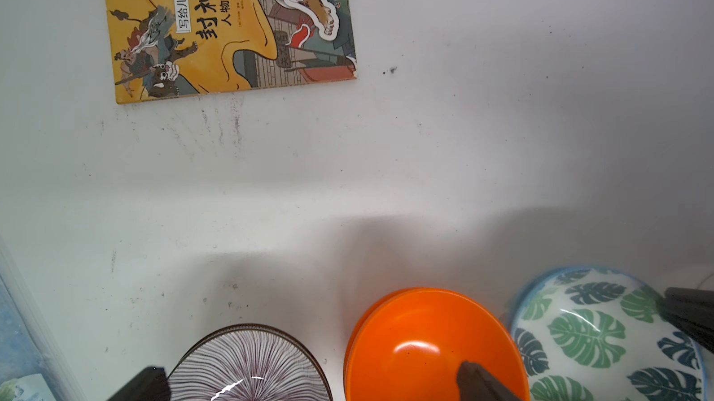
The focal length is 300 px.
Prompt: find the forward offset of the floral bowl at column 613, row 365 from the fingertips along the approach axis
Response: The gripper's remaining advance to be level with the floral bowl at column 613, row 365 is 9.0 cm.

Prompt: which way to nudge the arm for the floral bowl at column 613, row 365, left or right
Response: To center on the floral bowl at column 613, row 365, the arm must translate right.

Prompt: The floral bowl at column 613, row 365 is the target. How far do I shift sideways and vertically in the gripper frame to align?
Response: The sideways and vertical offset from the gripper's axis to the floral bowl at column 613, row 365 is 22.6 cm right and 11.4 cm down.

